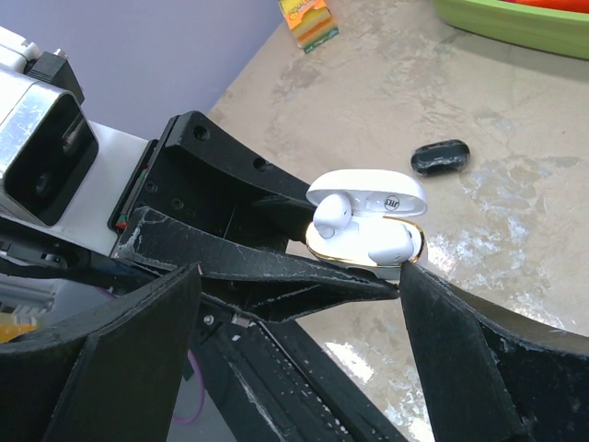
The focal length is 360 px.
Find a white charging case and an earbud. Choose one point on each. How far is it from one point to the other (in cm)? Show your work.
White charging case: pixel (389, 195), depth ≈ 14.5 cm
Earbud: pixel (332, 216), depth ≈ 15.3 cm
Offset across the image ≈ 2.4 cm
Depth offset = 15.3 − 14.5 = 0.8 cm
Straight-line distance = √(offset across the image² + depth offset²) = √(2.4² + 0.8²) = 2.5 cm
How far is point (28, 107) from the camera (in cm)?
11.4
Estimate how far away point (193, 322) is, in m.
0.14
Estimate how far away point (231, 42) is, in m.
0.69
